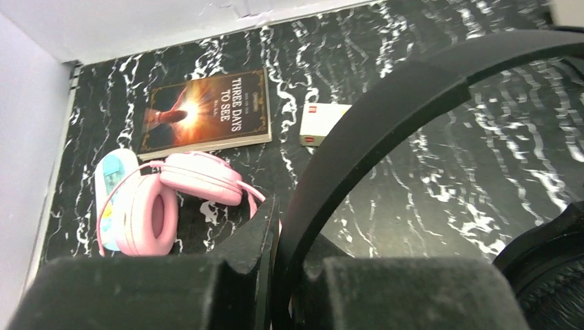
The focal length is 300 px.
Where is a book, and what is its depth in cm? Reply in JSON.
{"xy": [207, 113], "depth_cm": 48.1}
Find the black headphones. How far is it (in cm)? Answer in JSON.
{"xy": [422, 91], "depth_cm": 6.3}
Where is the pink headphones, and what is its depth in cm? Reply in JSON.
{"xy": [197, 174], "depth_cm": 33.9}
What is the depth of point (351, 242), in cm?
37.7
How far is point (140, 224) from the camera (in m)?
0.327
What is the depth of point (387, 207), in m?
0.389
